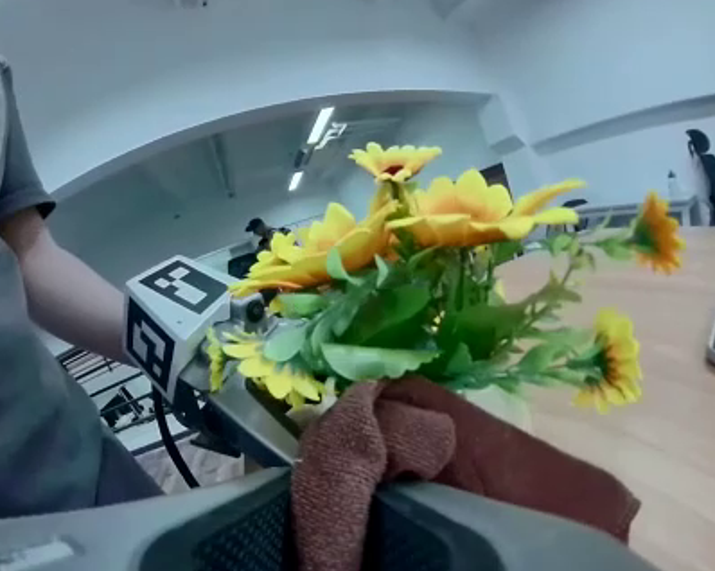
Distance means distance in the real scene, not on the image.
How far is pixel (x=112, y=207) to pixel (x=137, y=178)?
Best guess: 3 ft.
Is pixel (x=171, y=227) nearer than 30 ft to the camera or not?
Yes.
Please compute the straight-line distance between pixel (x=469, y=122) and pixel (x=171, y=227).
19 ft
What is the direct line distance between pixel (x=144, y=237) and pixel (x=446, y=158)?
Roughly 19 ft in a straight line.
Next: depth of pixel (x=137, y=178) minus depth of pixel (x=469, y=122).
by 2 ft
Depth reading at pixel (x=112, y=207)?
Looks like 13 ft.
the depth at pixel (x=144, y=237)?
That's 15 ft.
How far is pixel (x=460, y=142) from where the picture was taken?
I'd say 12 ft.
